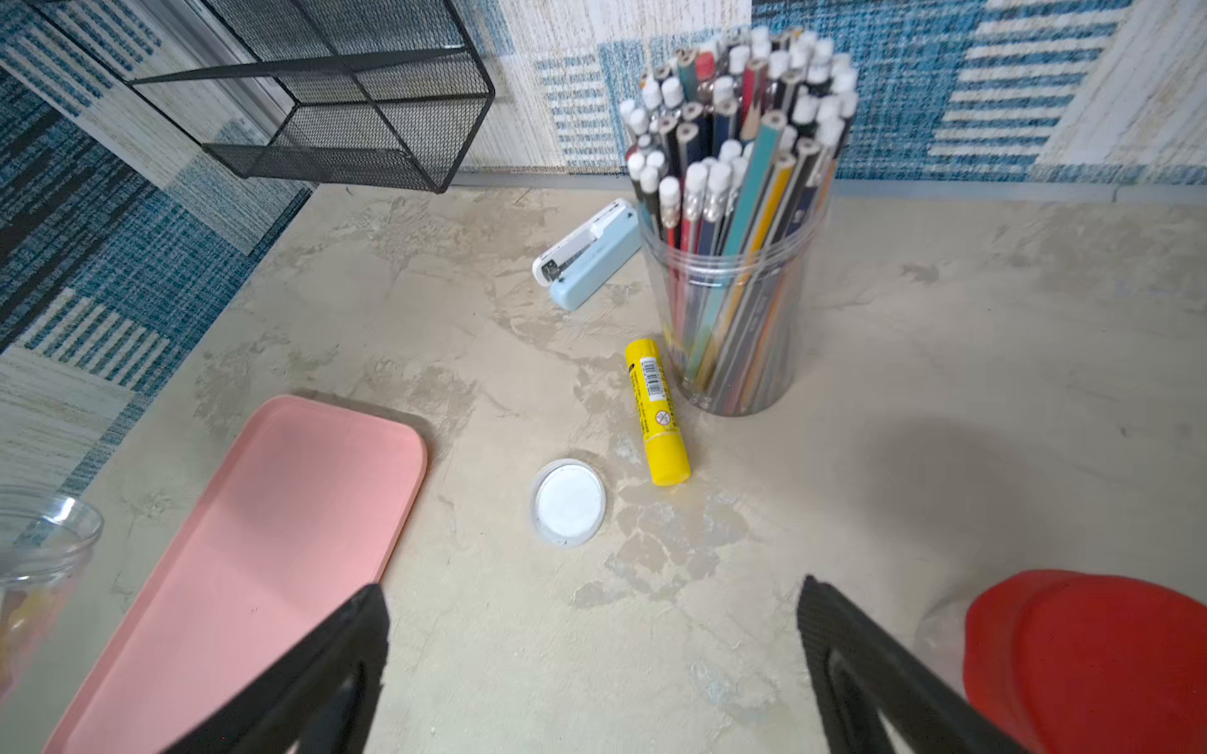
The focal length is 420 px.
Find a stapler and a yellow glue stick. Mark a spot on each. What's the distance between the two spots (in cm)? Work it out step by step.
Stapler: pixel (593, 252), depth ≈ 36.2 cm
Yellow glue stick: pixel (660, 428), depth ≈ 27.9 cm
Difference across the image ≈ 13.7 cm
Depth difference = 36.2 - 27.9 = 8.3 cm
Distance = √(difference across the image² + depth difference²) = √(13.7² + 8.3²) = 16.0 cm
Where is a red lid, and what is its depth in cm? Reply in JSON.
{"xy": [1087, 650], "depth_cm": 12.9}
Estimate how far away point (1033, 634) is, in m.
0.13
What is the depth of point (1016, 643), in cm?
13.4
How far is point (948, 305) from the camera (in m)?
0.29
